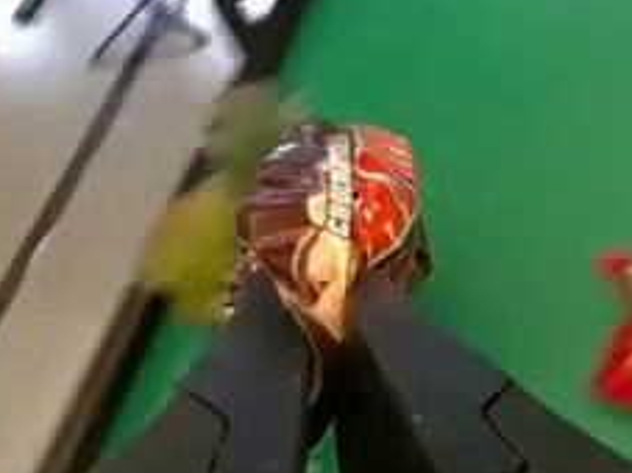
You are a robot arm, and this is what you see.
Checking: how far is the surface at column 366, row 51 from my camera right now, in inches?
Looks like 22.5 inches.
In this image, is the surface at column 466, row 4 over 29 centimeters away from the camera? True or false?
True.
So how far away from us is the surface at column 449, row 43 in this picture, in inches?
Somewhere near 21.4 inches.
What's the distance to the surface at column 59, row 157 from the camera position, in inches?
I'd estimate 89.5 inches.
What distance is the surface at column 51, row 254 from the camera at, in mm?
Around 2024 millimeters.
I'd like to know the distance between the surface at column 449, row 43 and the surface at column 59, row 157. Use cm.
188.5 centimeters
